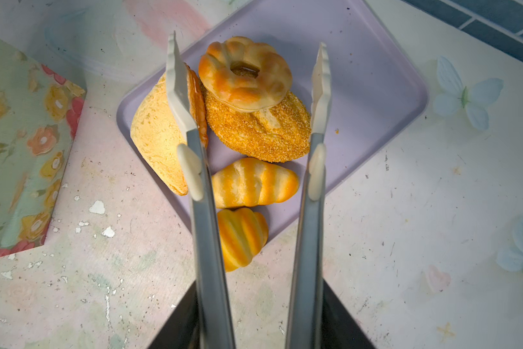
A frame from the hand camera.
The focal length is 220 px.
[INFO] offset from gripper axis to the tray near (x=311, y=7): right 9 centimetres, up 13 centimetres
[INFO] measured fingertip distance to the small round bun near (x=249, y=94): 17 centimetres
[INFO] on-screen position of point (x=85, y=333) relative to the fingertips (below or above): below
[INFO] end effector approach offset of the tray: 32 centimetres
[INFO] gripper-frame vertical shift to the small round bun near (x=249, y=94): up 5 centimetres
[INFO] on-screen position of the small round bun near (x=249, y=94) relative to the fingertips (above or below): above
